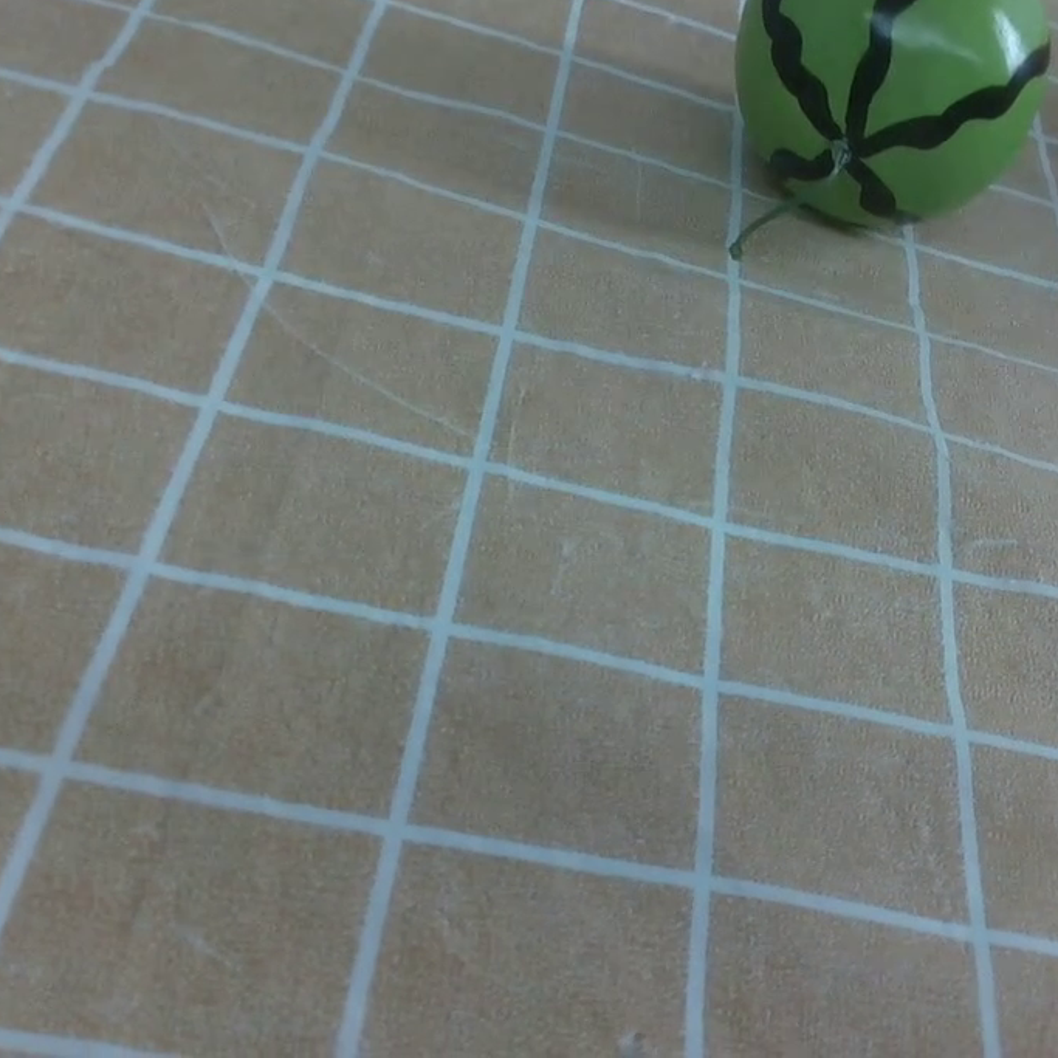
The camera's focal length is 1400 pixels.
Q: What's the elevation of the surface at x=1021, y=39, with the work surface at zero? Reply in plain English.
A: It's 59 mm up.
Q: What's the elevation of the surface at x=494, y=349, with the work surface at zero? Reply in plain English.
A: It's 0 mm up.
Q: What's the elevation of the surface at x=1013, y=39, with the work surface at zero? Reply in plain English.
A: It's 59 mm up.
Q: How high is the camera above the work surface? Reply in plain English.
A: It's 188 mm up.
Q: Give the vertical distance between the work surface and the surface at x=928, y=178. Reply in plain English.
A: It's 28 mm up.
